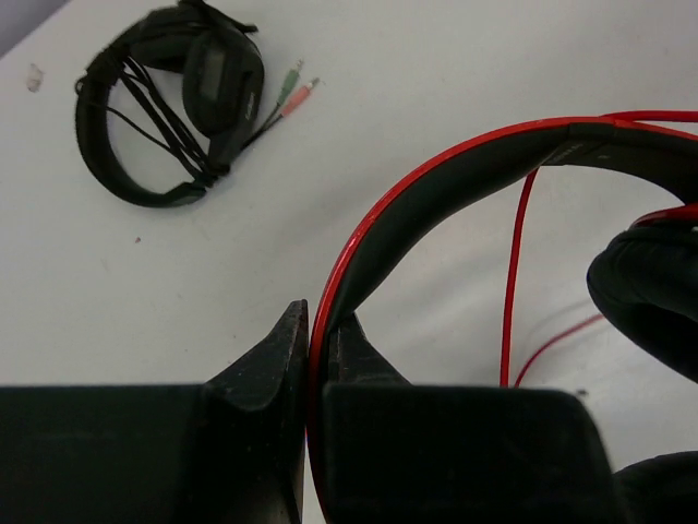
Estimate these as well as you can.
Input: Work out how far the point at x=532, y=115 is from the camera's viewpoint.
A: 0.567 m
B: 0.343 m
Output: B
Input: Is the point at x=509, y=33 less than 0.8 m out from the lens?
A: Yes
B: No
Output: A
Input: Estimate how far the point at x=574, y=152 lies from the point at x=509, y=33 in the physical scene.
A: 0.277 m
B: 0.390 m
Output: A
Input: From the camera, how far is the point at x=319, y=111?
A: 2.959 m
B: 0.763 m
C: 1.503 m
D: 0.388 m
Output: D
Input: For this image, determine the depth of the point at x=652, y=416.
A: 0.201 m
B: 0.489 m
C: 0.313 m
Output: C
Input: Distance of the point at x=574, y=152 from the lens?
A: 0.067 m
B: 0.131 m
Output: B
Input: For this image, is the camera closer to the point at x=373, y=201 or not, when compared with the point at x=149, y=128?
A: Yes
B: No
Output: A
